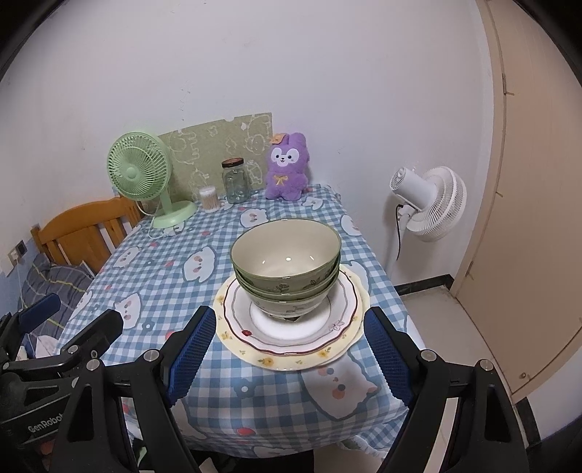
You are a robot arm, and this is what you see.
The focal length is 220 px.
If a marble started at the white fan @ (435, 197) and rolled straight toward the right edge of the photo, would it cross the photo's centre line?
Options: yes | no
no

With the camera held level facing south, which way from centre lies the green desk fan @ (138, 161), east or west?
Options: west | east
east

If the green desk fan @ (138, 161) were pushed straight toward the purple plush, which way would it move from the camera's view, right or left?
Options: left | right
right

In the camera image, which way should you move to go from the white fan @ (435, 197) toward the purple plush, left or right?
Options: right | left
left

